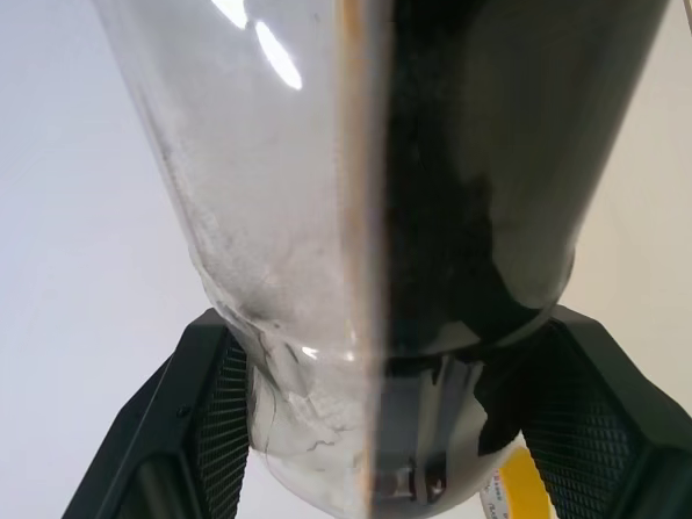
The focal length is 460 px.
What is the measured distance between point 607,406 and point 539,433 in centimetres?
1.8

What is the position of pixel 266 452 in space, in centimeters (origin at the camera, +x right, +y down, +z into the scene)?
(-1.4, 3.5, 8.2)

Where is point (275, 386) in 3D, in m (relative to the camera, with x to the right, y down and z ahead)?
(-0.011, 0.020, 0.072)

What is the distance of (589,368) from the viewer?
6.8cm

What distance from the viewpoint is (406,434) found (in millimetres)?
69

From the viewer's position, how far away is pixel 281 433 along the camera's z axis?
0.077 meters

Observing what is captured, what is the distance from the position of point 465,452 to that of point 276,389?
0.032 m

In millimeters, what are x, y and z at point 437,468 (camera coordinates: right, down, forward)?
(15, 34, 74)

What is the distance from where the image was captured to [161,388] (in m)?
0.067

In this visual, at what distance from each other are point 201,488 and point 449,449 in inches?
1.51

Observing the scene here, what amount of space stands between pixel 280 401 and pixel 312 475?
0.056 ft

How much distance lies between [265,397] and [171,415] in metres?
0.016

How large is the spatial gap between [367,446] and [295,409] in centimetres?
1.3

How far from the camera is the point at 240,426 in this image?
3.05 inches

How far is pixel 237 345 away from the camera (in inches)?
3.01

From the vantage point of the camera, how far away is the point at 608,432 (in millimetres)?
63

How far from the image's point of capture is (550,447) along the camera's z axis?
0.075 metres

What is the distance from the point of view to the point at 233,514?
7.6 cm
